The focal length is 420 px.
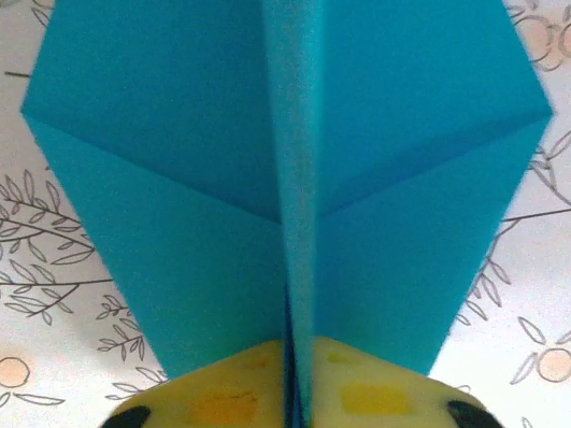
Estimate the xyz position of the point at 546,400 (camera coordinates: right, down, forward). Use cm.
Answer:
(6.5, 4.7, 10.4)

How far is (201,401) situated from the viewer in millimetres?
67

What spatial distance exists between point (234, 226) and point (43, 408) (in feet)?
0.225

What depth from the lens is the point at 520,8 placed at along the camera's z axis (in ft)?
0.283

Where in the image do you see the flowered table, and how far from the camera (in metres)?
(8, 268), 0.097 metres

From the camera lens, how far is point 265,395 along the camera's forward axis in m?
0.068

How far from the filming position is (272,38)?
83 mm

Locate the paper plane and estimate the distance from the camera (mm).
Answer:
[180, 161], 85 mm

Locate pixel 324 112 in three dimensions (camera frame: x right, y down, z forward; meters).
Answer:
(0.008, -0.021, 0.085)

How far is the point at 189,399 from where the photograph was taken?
2.65 inches

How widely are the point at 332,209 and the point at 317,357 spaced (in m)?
0.030

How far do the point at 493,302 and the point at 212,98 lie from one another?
7.9cm

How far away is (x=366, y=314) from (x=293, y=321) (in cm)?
1.7

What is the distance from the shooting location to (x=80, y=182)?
8.6 centimetres

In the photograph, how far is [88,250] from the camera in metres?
0.096

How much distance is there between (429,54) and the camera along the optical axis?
0.271ft
